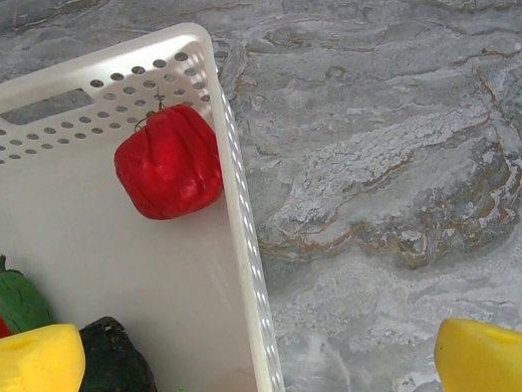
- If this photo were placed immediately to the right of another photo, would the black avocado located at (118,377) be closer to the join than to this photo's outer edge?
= yes
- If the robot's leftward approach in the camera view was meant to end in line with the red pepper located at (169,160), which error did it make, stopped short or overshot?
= stopped short
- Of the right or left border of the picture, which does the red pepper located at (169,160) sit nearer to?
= left
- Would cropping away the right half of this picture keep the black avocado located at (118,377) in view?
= yes
